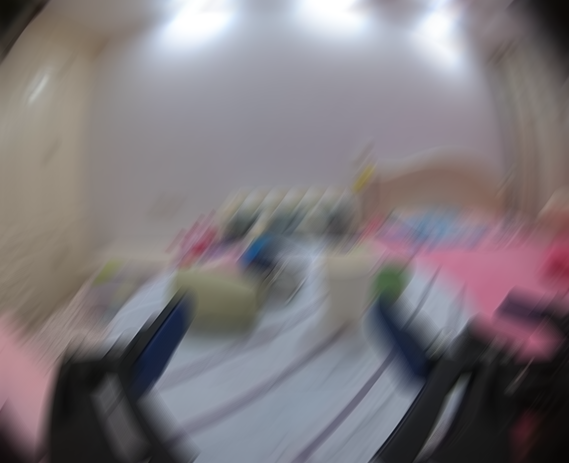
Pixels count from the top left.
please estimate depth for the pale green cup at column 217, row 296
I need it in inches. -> 9.1 inches
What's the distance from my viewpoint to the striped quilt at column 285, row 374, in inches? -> 6.9 inches
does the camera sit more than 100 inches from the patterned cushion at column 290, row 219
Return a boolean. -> False
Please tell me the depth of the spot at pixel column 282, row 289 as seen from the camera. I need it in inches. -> 12.2 inches
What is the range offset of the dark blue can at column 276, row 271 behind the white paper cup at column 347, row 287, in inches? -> 3.4 inches
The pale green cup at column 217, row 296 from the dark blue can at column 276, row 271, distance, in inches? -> 3.9 inches
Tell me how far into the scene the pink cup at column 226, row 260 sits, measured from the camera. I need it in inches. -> 13.7 inches
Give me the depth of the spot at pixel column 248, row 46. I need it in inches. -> 42.9 inches
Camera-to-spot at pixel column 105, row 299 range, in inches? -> 32.5 inches
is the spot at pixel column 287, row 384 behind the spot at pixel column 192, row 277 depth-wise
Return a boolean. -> False
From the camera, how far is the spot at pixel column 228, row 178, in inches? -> 52.0 inches
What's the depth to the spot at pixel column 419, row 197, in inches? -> 50.7 inches
